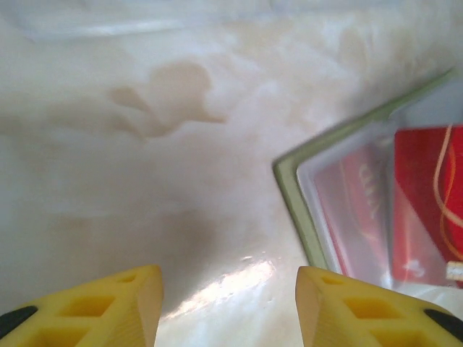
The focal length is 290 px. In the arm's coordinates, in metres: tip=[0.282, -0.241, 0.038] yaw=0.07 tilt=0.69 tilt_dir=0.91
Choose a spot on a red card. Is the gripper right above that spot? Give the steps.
Red card: pixel (427, 210)
Spot straight below the gripper: (199, 261)
Gap right in the picture ≈ 0.111 m
Gap up in the picture ≈ 0.019 m
Picture right, in the arm's axes = (cos(yaw), sin(yaw)) = (cos(0.07), sin(0.07)) = (0.998, 0.070)
Picture up, in the arm's axes = (-sin(yaw), cos(yaw)) = (-0.070, 0.998)
Move = gap right × picture right + gap up × picture up = 0.111 × (0.998, 0.070) + 0.019 × (-0.070, 0.998) = (0.109, 0.027) m
Goal = tip + move = (0.282, -0.241) + (0.109, 0.027) = (0.391, -0.214) m
Distance to move = √(0.109² + 0.027²) = 0.112 m
Lined up (within 0.02 m)? 0.112 ≥ 0.02, so no
